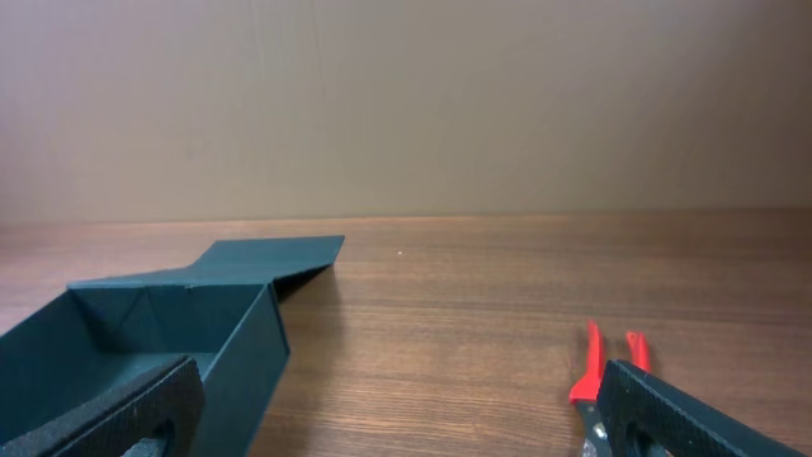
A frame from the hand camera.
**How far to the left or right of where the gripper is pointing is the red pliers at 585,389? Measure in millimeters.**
133 to the right

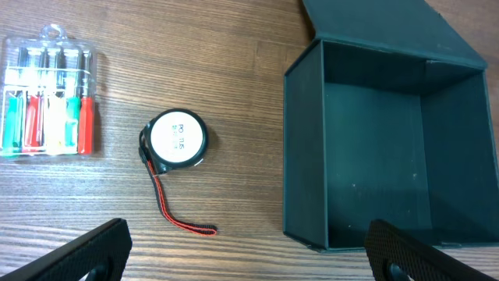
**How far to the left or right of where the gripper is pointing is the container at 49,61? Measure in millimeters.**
184 to the left

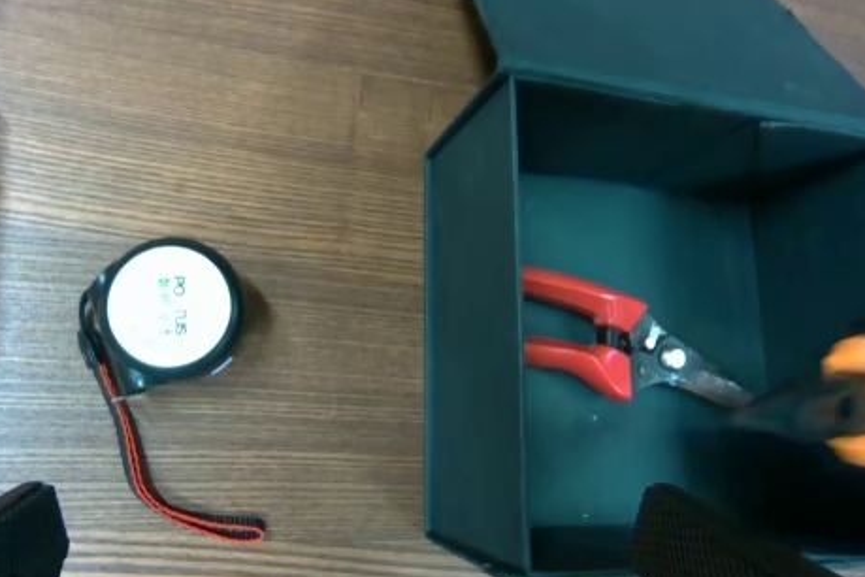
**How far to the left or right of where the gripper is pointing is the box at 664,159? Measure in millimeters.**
150 to the right

